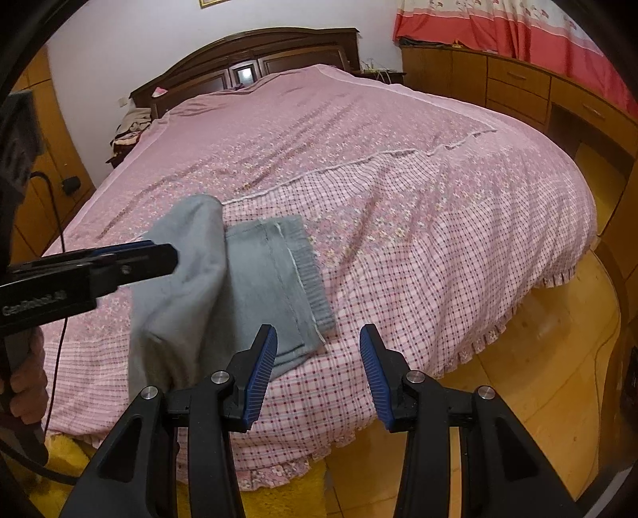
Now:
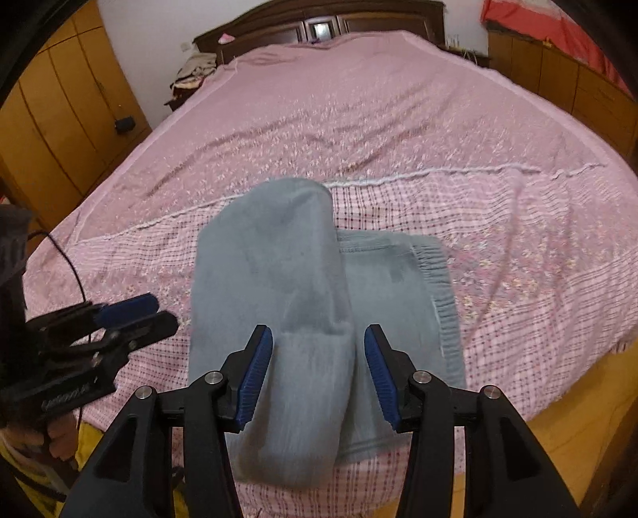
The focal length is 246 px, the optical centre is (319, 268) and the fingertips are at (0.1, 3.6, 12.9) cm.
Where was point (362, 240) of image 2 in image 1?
[242, 227]
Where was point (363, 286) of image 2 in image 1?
[241, 254]
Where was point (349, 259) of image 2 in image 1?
[231, 241]
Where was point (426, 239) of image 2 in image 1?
[288, 216]
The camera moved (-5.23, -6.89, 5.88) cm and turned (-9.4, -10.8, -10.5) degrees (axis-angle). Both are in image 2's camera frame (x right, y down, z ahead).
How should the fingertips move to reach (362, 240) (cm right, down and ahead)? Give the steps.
In image 1: (242, 227)
Lens distortion: small
With the camera's turn undone = (242, 227) rotated by (9.4, 10.8, 10.5) degrees = (301, 177)
Shift in y = 177 - 240 = -63 px
Pixels from centre = 177 - 268 = -91 px
Depth = (focal length * move down - pixels from centre * move ahead) / shift = (246 * (-6.89) - (-91) * 5.88) / (-63) = (-1694.94 - (-535.08)) / (-63) = -1159.86 / (-63) = 18.4 cm
Right of the camera = (x - centre x) * depth / focal length = (362 - 319) * 18.4 / 246 = 3.2 cm
Down from the camera = (y - centre y) * depth / focal length = (240 - 268) * 18.4 / 246 = -2.1 cm
From the fingertips = (right, down, depth) - fingertips = (3.2, -2.1, 18.4) - (0.1, 3.6, 12.9) = (3.1, -5.7, 5.5) cm
Is that point where the fingertips would close? no
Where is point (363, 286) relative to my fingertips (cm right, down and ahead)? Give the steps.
In image 1: (241, 254)
Lens distortion: small
With the camera's turn undone = (241, 254) rotated by (9.4, 10.8, 10.5) degrees = (296, 204)
Shift in y = 204 - 286 = -82 px
Pixels from centre = 204 - 268 = -64 px
Depth = (focal length * move down - pixels from centre * move ahead) / shift = (246 * (-6.89) - (-64) * 5.88) / (-82) = (-1694.94 - (-376.32)) / (-82) = -1318.62 / (-82) = 16.1 cm
Right of the camera = (x - centre x) * depth / focal length = (363 - 319) * 16.1 / 246 = 2.9 cm
Down from the camera = (y - centre y) * depth / focal length = (286 - 268) * 16.1 / 246 = 1.2 cm
From the fingertips = (right, down, depth) - fingertips = (2.9, 1.2, 16.1) - (0.1, 3.6, 12.9) = (2.8, -2.4, 3.2) cm
Is that point where the fingertips would close? no
